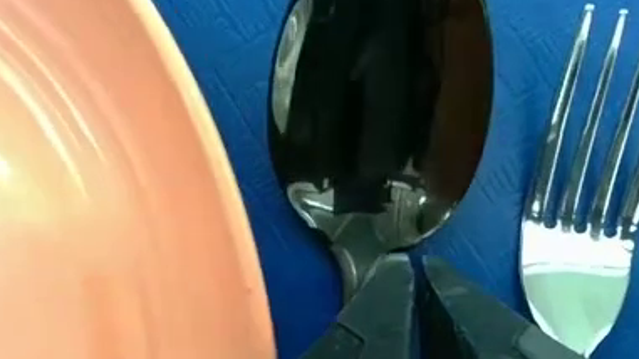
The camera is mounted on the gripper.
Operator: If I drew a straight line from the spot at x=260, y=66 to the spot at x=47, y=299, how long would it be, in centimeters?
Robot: 7.3
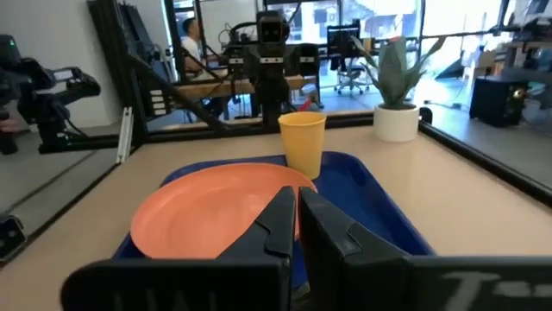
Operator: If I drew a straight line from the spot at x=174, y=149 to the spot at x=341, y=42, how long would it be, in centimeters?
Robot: 399.7
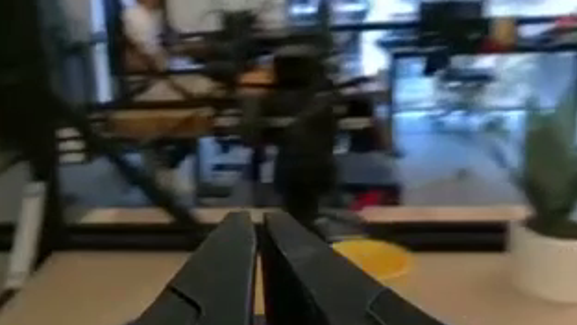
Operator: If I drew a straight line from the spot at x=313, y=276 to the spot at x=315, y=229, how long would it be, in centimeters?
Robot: 74.7
